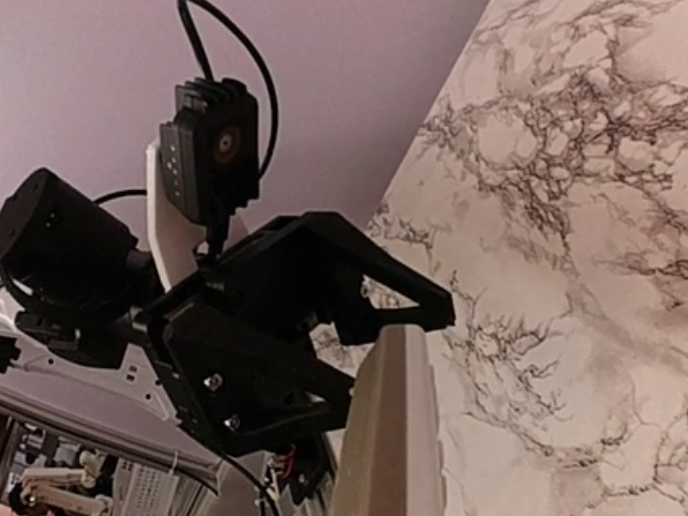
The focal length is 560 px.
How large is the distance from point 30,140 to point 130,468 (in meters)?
0.78

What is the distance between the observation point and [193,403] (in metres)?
0.22

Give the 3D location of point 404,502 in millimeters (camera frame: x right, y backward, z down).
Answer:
(10, -84, 39)

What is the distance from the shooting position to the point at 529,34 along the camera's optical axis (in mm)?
541

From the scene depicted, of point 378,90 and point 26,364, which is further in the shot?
point 378,90

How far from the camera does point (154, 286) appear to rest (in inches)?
10.55

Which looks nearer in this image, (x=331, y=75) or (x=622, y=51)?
(x=622, y=51)

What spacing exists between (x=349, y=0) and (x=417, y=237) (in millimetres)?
360

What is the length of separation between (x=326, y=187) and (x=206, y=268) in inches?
21.31

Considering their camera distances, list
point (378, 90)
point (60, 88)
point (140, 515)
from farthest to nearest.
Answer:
1. point (140, 515)
2. point (378, 90)
3. point (60, 88)

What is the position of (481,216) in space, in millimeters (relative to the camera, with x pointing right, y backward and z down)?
(123, -494, -38)

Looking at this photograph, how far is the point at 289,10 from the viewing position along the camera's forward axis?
0.70m

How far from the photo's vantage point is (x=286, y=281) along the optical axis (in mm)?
256

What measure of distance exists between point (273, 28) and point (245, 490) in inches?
24.86

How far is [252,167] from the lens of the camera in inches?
8.91

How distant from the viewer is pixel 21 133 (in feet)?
2.15

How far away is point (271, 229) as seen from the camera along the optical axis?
26.6 centimetres

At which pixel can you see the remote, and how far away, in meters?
(390, 508), 0.083 meters
